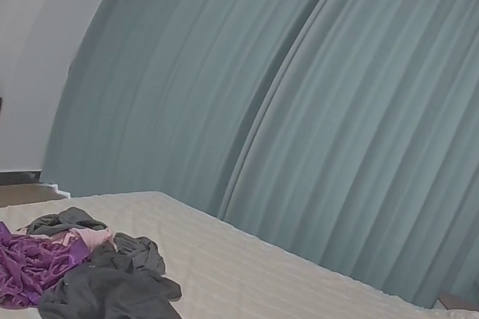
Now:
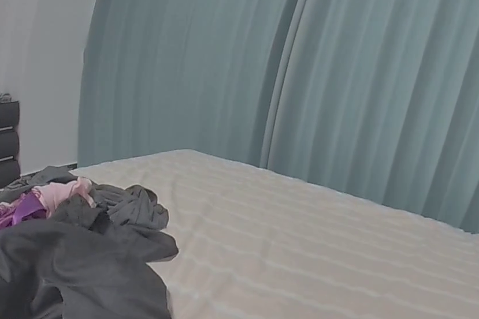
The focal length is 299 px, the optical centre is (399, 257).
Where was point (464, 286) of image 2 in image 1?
out of view
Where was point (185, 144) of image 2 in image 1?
[152, 180]
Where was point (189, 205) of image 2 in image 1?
[176, 255]
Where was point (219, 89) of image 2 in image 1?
[192, 138]
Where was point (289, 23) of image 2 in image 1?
[263, 96]
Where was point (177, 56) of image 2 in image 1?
[158, 97]
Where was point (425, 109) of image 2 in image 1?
[364, 188]
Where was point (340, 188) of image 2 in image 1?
[285, 244]
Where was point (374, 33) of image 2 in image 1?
[333, 119]
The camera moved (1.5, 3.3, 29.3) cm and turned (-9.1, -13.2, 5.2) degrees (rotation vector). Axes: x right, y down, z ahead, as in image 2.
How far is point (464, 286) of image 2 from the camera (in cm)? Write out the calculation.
In image 1: out of view, so can't triangulate
Depth ≈ 65.8 cm
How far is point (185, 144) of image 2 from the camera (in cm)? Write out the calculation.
In image 1: (152, 180)
Lens distortion: too large to triangulate
Depth ≈ 137.6 cm
